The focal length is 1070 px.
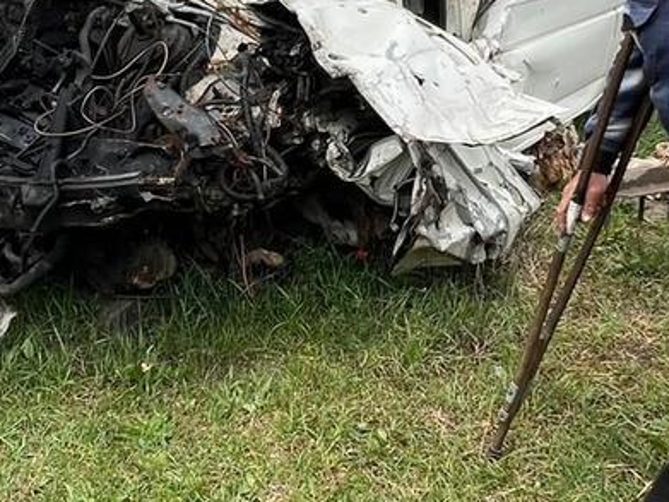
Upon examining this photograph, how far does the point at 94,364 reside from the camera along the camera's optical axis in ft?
12.1

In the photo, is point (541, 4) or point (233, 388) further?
point (541, 4)

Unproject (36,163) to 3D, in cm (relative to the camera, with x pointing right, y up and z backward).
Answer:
(-91, 27, -328)

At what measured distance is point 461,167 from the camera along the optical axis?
12.0ft

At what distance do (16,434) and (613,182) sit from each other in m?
1.95

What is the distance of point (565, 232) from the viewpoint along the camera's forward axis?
111 inches

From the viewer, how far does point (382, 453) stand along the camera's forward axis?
3.24m

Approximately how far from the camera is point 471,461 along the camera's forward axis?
3.17m

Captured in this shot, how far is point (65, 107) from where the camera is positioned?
3371mm

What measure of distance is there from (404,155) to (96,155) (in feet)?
3.31

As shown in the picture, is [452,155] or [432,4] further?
[432,4]

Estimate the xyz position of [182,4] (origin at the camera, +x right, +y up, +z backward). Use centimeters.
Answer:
(-52, 84, -365)

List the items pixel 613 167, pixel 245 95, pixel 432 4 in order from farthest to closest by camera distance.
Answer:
pixel 432 4 → pixel 245 95 → pixel 613 167

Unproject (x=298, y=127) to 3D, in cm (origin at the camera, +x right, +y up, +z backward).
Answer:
(-12, 41, -357)

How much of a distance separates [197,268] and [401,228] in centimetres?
78

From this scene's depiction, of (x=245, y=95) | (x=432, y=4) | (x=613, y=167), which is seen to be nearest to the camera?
(x=613, y=167)

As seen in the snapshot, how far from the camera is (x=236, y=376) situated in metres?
3.67

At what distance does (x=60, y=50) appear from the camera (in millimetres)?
3601

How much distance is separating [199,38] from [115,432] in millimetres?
1305

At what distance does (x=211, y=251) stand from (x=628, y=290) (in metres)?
1.68

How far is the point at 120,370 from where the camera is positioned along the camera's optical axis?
12.0ft

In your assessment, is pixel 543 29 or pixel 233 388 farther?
pixel 543 29

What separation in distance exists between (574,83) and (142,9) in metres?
2.30
